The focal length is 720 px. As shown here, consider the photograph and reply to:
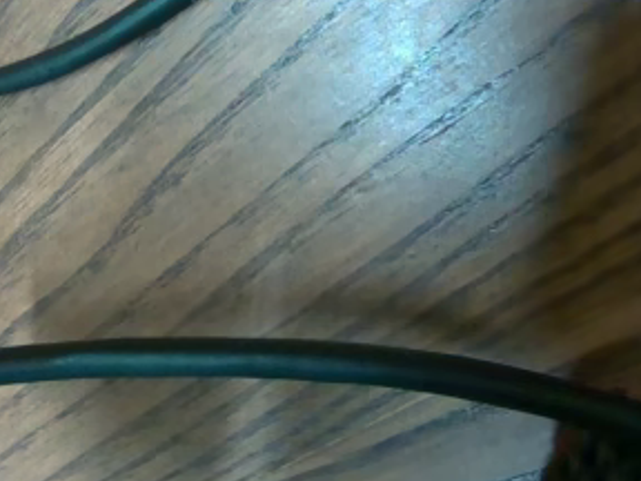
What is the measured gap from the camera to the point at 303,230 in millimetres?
103

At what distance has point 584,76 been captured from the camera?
8.8cm

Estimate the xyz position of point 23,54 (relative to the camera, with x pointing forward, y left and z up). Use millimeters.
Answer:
(107, 47, 29)

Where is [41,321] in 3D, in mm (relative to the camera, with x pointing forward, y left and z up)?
(121, 49, -14)

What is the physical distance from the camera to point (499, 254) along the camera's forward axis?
0.097 meters

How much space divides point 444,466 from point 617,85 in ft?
0.185

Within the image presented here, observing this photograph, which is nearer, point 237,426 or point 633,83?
point 633,83

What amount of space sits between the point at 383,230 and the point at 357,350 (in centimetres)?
1.7

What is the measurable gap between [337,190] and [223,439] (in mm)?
46

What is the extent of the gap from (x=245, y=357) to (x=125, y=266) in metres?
0.025

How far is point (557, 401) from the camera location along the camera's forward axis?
9.5 centimetres

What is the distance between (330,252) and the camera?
4.05 inches

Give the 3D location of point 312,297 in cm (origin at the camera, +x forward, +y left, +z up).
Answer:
(10.6, 0.1, -0.8)

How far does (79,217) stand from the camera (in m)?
0.113

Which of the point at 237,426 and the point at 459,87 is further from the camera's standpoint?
the point at 237,426

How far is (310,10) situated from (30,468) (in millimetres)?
98

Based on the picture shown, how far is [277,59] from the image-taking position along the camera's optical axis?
9.7cm

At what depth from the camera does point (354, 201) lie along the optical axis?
0.100 metres

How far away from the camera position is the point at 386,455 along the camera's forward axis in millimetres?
110

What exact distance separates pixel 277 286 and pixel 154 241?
2.1cm

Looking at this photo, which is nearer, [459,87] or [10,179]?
[459,87]
